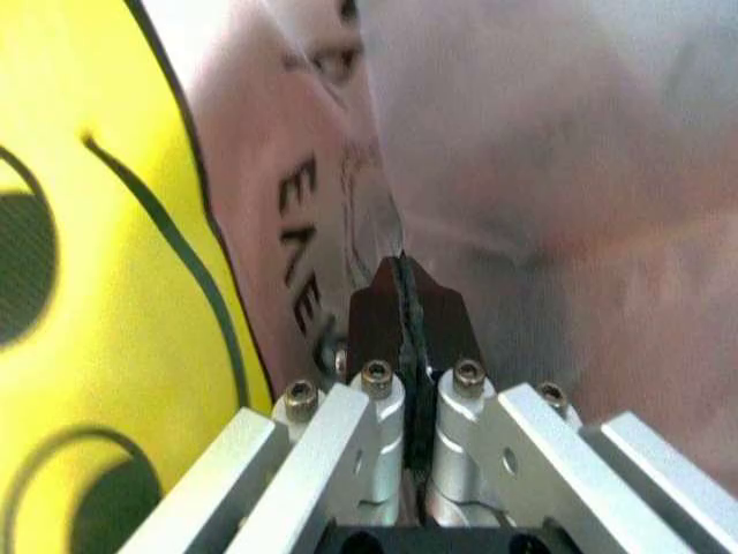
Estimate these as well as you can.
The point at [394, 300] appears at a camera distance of 12.5 centimeters.
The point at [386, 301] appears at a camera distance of 12.4 centimeters.
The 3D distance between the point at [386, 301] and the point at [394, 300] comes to 0.3 centimeters.
